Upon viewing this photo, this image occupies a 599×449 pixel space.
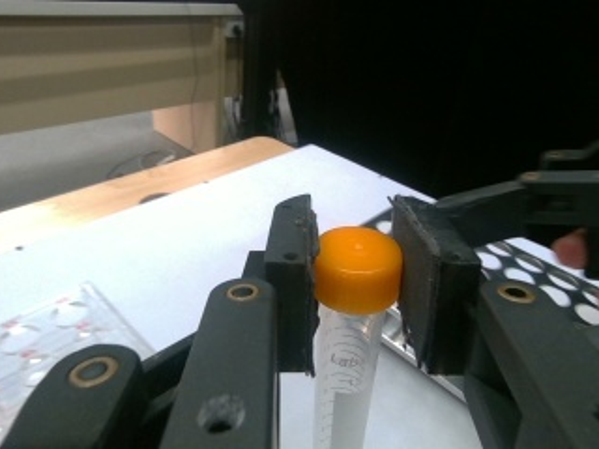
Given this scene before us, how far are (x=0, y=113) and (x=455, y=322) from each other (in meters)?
1.591

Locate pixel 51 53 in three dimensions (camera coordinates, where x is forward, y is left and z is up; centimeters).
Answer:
(131.0, 79.1, 54.8)

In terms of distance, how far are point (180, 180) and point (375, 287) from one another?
0.474 meters

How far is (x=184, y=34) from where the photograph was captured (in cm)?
158.5

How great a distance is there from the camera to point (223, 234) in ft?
1.332

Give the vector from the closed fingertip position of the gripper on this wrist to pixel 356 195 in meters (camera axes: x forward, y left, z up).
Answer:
(0.389, -0.059, 0.043)

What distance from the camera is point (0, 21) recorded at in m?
1.190

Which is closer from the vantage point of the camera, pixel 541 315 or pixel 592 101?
pixel 541 315

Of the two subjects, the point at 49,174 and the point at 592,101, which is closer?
the point at 592,101

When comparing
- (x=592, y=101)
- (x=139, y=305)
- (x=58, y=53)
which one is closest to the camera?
(x=139, y=305)

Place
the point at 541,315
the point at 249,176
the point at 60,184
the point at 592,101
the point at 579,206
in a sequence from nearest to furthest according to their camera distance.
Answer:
the point at 541,315, the point at 579,206, the point at 249,176, the point at 592,101, the point at 60,184

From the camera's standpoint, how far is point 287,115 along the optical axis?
161.3cm

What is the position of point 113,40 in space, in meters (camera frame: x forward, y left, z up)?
(1.418, 0.644, 0.640)

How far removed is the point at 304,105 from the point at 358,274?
4.852ft

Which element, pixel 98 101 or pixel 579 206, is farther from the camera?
pixel 98 101

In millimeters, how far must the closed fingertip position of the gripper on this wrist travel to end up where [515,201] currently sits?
87

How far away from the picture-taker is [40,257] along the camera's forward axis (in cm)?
35.1

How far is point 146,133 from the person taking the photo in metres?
2.293

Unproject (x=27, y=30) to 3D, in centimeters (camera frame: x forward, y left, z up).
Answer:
(124.0, 82.1, 58.6)

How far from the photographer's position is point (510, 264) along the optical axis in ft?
0.939

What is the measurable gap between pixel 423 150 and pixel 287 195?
2.648 feet

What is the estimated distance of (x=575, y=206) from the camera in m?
0.150

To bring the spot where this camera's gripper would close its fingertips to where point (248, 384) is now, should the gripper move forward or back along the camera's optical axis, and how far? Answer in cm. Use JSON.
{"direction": "back", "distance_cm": 6.2}

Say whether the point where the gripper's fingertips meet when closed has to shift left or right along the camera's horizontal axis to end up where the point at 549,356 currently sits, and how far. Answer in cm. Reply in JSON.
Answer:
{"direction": "right", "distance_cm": 2.2}

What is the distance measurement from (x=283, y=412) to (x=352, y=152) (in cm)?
120.7

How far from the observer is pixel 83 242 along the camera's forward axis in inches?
14.73

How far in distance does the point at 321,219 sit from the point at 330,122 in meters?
1.036
